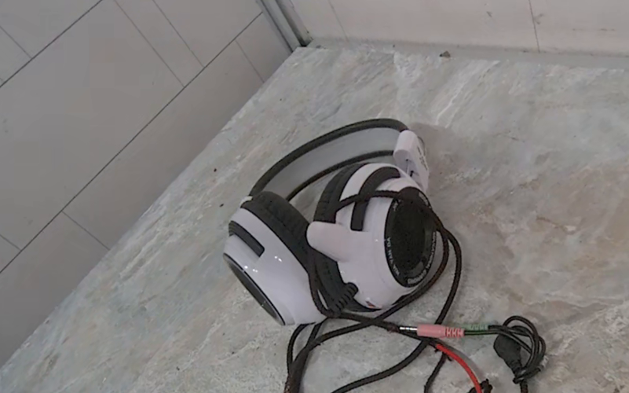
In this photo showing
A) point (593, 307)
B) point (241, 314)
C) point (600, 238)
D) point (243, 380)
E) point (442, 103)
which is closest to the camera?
point (593, 307)

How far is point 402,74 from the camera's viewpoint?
2.065 ft

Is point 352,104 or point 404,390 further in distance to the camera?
point 352,104

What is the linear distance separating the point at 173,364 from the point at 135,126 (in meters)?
0.355

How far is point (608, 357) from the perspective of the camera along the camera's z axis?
0.286 metres

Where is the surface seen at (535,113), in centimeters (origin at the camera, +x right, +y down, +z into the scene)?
(20.1, -7.1, 46.7)

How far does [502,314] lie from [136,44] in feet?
1.908

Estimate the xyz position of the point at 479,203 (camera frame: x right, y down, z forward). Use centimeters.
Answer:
(13.8, 0.6, 43.1)

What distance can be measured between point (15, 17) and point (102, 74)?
0.090 m

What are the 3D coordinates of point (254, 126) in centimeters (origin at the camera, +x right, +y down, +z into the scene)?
(-6.7, -7.5, 72.3)

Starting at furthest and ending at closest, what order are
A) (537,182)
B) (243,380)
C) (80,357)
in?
1. (80,357)
2. (243,380)
3. (537,182)

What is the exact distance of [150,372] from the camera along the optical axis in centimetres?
51.2

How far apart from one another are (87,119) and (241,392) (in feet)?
1.402

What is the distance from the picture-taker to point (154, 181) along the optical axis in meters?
0.789

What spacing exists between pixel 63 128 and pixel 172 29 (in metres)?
0.175

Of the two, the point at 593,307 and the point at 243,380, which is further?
the point at 243,380

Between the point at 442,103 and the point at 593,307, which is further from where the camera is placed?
the point at 442,103

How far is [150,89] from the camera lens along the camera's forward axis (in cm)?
77.2

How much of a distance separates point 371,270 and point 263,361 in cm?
14.5

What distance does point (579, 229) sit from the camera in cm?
36.0

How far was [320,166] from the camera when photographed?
22.23 inches

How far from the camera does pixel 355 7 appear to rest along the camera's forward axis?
741mm

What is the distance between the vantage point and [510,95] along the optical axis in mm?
503
